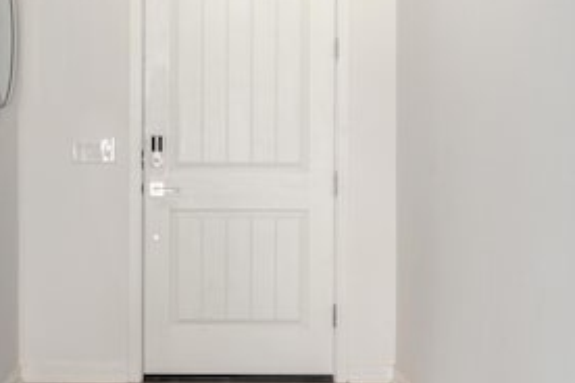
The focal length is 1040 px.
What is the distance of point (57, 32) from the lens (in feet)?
14.8

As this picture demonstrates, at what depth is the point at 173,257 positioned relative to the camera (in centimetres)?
467

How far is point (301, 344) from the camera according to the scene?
474 cm

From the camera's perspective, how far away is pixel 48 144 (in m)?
4.55

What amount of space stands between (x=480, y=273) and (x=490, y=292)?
0.13 m

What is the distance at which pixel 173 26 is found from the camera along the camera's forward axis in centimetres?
458

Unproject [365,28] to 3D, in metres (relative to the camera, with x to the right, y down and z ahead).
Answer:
(0.35, -0.73, 4.66)

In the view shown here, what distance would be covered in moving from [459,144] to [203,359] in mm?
1756

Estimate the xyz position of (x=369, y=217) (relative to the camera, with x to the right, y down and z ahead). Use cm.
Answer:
(36, 11, 471)

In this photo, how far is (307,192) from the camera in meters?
4.69

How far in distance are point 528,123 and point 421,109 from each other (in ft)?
4.54

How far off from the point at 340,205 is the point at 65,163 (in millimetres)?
1246

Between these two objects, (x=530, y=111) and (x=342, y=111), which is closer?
(x=530, y=111)

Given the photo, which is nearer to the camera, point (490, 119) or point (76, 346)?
point (490, 119)

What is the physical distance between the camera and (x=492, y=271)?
10.4 ft

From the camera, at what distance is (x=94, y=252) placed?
4.61 m

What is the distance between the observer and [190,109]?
182 inches

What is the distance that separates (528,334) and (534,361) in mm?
82

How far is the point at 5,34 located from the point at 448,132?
1.78m

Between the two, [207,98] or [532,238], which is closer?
[532,238]

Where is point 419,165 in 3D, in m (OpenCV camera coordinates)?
(0.53, -0.11, 4.21)
